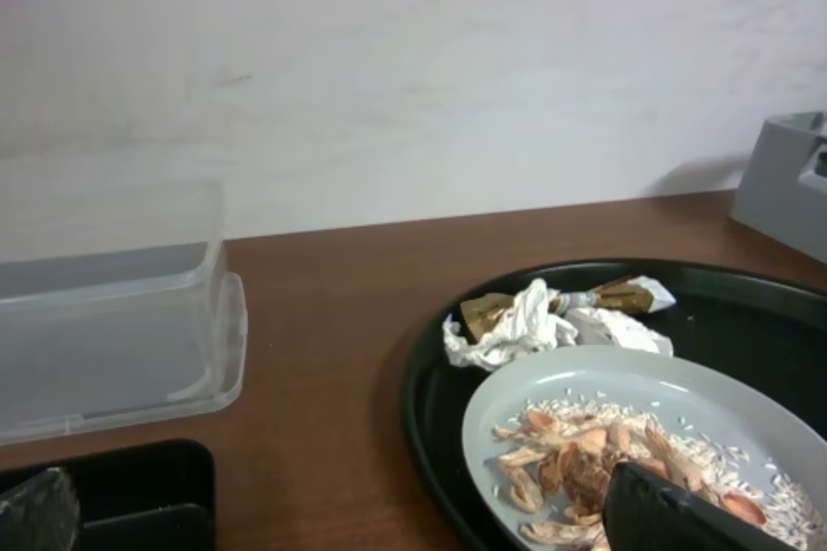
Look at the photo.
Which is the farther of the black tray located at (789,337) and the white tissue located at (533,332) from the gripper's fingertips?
The black tray.
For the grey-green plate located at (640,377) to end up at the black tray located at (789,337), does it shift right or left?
Right.
